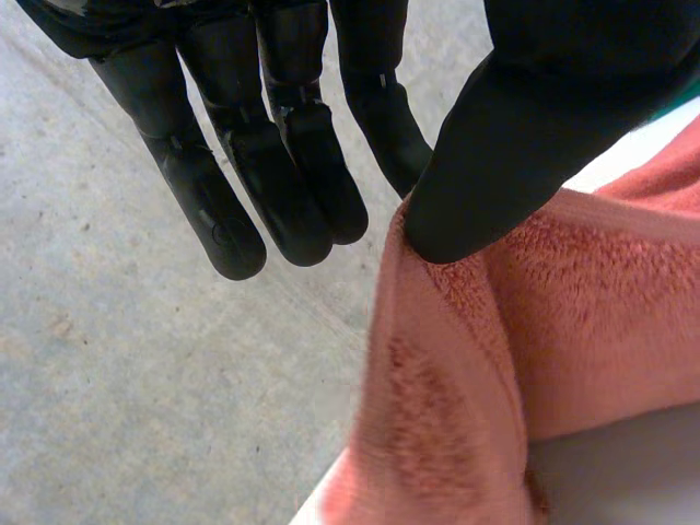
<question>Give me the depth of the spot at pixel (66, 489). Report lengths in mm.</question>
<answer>538</answer>
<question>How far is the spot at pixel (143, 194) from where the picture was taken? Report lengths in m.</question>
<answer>0.630</answer>
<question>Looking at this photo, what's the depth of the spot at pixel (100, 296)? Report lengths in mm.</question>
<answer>589</answer>
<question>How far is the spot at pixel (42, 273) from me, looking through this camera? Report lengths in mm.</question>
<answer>576</answer>
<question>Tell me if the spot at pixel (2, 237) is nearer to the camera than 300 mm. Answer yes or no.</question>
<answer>No</answer>
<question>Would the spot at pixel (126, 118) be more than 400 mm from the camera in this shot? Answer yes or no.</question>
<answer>Yes</answer>
